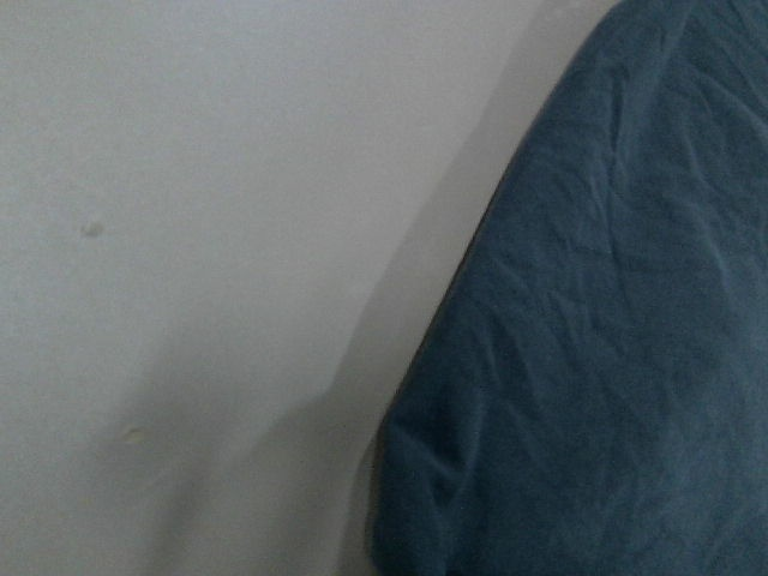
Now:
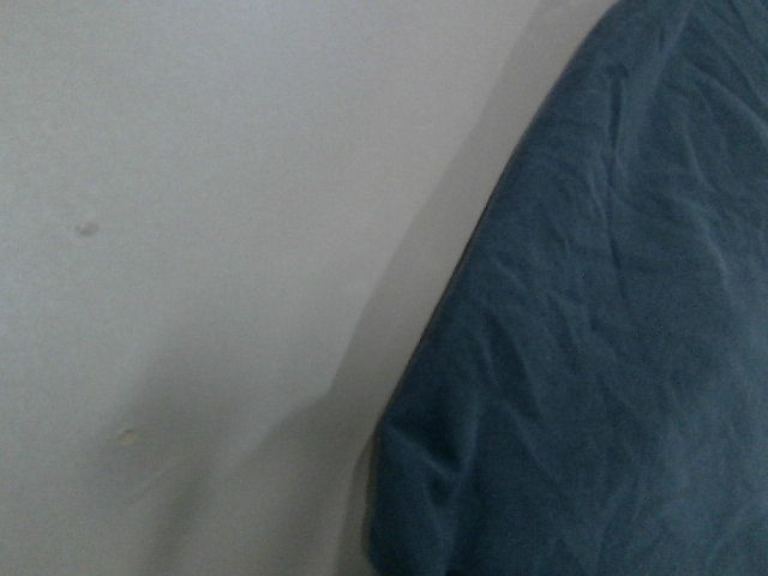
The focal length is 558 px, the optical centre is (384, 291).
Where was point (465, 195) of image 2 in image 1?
[466, 195]
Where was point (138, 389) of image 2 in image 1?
[143, 389]
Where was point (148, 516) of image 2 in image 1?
[153, 514]
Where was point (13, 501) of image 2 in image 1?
[20, 499]
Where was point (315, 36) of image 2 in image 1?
[317, 38]
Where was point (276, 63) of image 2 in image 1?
[279, 64]
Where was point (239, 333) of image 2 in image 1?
[242, 333]
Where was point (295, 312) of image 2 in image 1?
[298, 312]
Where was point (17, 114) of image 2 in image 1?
[23, 116]
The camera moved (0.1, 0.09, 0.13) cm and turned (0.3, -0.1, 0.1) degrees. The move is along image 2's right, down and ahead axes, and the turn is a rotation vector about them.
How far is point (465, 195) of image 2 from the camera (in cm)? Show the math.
Match in image 1: (466, 195)
Lens distortion: small
With the camera's turn undone = (466, 195) rotated by (-0.3, 0.1, -0.1) degrees = (467, 198)
Parallax in y = 198 − 195 = 3 px, too small to triangulate
Depth ≈ 19.0 cm
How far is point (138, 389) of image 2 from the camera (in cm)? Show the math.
Match in image 1: (143, 389)
Lens distortion: small
With the camera's turn undone = (143, 389) rotated by (-0.3, 0.1, -0.1) degrees = (144, 392)
Parallax in x = 144 − 138 = 6 px, too small to triangulate
Depth ≈ 13.6 cm
